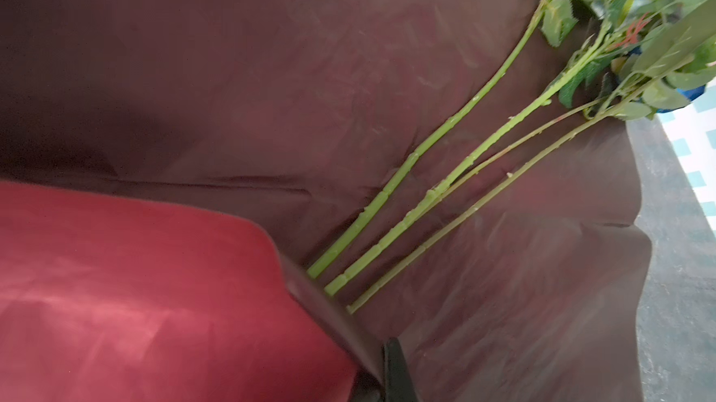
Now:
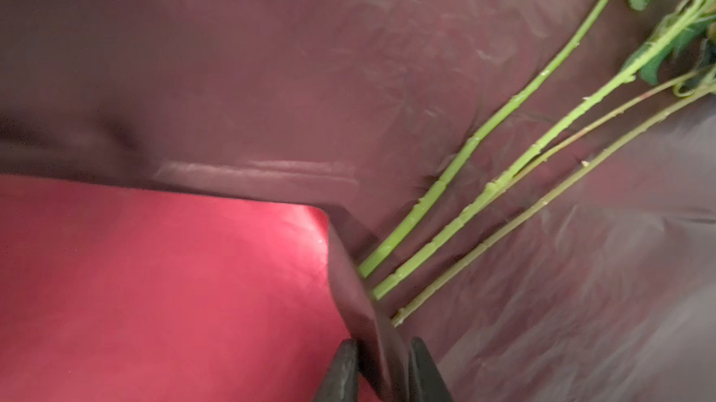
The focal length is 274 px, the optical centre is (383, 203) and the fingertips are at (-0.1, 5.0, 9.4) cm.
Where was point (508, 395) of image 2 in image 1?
[447, 381]
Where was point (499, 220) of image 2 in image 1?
[436, 224]
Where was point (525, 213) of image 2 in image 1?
[458, 218]
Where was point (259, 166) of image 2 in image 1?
[214, 178]
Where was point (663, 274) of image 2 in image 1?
[580, 270]
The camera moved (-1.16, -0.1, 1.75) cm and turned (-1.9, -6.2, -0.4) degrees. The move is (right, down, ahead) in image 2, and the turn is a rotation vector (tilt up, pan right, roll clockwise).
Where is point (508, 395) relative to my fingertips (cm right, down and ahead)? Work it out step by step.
Match in image 1: (447, 381)
Lens distortion: small
With the camera's turn undone = (447, 381) rotated by (1.9, 6.2, 0.4) degrees = (476, 374)
Parallax in x = 476 − 508 = -32 px
Pixels from centre = 476 − 383 = 93 px
Depth = (focal length × move right − pixels from centre × move ahead) / parallax = (274 × (-1.16) − 93 × 1.75) / (-32) = (-317.84 − 162.75) / (-32) = -480.59 / (-32) = 15.0 cm
Right of the camera ≈ 6.9 cm
Down from the camera ≈ 9.9 cm
Offset = (right, down, depth) − fingertips = (6.9, 9.9, 15.0) − (-0.1, 5.0, 9.4) = (7.0, 4.9, 5.6) cm
Would the fingertips close on that exact spot? no
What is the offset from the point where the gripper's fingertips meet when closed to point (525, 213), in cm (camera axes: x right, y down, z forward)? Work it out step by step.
Match in image 1: (458, 218)
Lens distortion: small
With the camera's turn undone = (458, 218) rotated by (1.9, 6.2, 0.4) degrees = (491, 210)
Parallax in x = 491 − 525 = -34 px
Pixels from centre = 491 − 383 = 108 px
Depth = (focal length × move right − pixels from centre × move ahead) / parallax = (274 × (-1.16) − 108 × 1.75) / (-34) = (-317.84 − 189) / (-34) = -506.84 / (-34) = 14.9 cm
Right of the camera = (x − centre x) × depth / focal length = (525 − 383) × 14.9 / 274 = 7.7 cm
Down from the camera = (y − centre y) × depth / focal length = (213 − 203) × 14.9 / 274 = 0.5 cm
Offset = (right, down, depth) − fingertips = (7.7, 0.5, 14.9) − (-0.1, 5.0, 9.4) = (7.8, -4.5, 5.5) cm
Would the fingertips close on that exact spot? no
